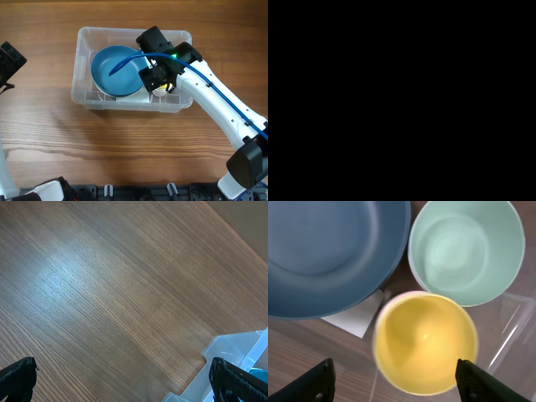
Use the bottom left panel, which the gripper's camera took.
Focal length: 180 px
How far ahead of the fingertips is the container at pixel (x=235, y=349), measured along the gripper's pointing direction in m? Answer in a sentence.
Along where the gripper points, the separation between its tips and the container at pixel (x=235, y=349) is 0.212 meters.
what sideways move puts the gripper in line with the container at pixel (x=235, y=349) in m? Answer in a sentence.
Relative to the jaws, the side-to-side position of the container at pixel (x=235, y=349) is 0.224 meters right.
